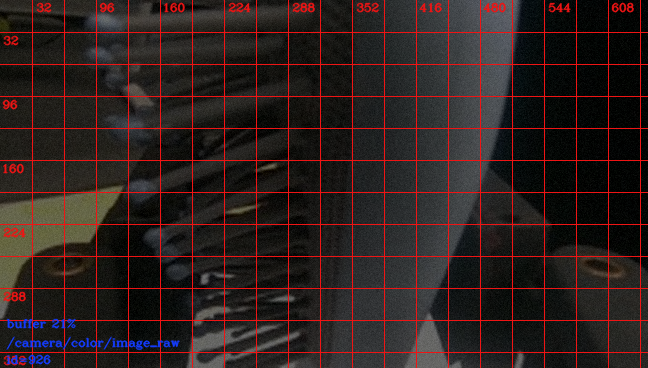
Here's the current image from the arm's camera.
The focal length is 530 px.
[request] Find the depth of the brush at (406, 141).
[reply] 2.4 inches
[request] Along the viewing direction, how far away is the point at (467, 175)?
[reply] 2.6 inches
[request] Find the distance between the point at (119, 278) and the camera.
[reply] 2.9 inches
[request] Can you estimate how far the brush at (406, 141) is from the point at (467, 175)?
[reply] 0.4 inches
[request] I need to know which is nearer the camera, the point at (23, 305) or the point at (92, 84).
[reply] the point at (23, 305)
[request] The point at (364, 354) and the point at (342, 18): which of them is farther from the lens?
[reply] the point at (364, 354)
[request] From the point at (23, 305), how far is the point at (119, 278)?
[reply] 0.5 inches
